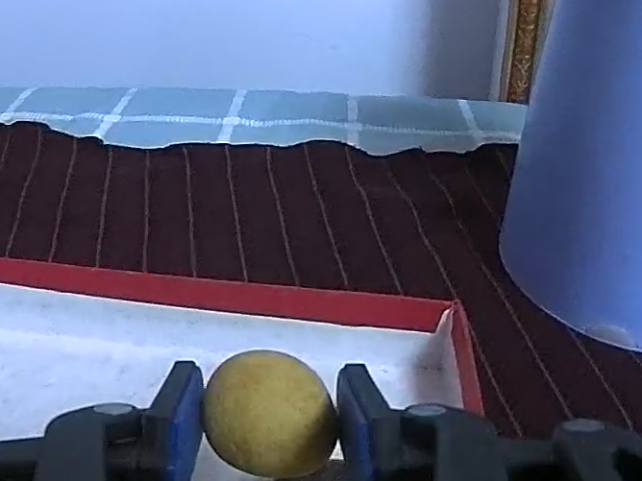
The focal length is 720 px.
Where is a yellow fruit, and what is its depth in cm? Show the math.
Position in the image: (271, 419)
Edges: (269, 351), (269, 477)
Size in pixels = 477 - 351 = 126 px
Physical size ≈ 2.4 cm
Distance from the camera = focal length * physical size / size in pixels = 720 * 2.4 / 126 = 13.7 cm
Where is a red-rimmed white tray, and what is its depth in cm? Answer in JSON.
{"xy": [9, 346], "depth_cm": 29.1}
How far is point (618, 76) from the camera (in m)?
0.273
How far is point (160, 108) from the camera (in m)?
0.542
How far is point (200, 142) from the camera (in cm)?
48.6
